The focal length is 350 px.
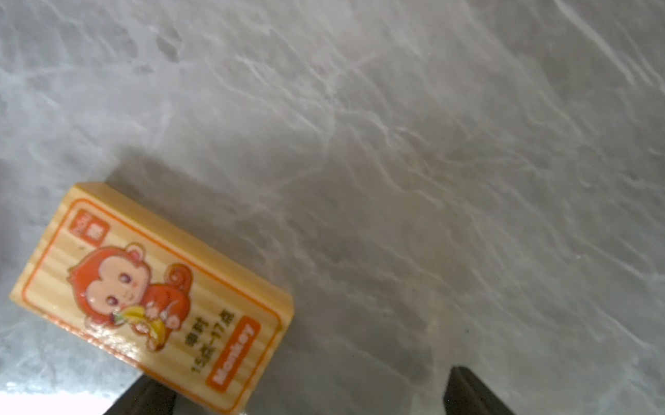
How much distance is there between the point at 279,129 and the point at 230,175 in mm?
19

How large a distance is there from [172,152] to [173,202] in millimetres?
13

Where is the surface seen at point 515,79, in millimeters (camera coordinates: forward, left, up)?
(108, -55, 37)

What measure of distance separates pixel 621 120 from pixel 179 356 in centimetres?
14.5

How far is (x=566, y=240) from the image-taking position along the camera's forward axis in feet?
0.378

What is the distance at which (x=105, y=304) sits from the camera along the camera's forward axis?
0.262 feet

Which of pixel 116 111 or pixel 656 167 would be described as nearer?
pixel 116 111

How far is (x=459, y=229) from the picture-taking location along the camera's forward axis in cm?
10.9

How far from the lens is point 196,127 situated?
9.4 cm

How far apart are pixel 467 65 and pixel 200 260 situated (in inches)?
3.61

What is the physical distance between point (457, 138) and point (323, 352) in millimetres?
71

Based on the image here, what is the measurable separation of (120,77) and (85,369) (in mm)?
75

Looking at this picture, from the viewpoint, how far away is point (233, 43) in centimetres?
9.3

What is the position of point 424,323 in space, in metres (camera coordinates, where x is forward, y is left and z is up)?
(0.110, -0.027, -0.032)

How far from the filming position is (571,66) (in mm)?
111

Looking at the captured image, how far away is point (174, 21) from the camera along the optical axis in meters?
0.090

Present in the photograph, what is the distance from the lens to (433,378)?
0.112 meters

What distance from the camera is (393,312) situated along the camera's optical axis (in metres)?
0.108

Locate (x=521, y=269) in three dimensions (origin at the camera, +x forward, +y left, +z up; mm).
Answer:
(113, -58, -18)

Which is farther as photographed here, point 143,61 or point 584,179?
point 584,179
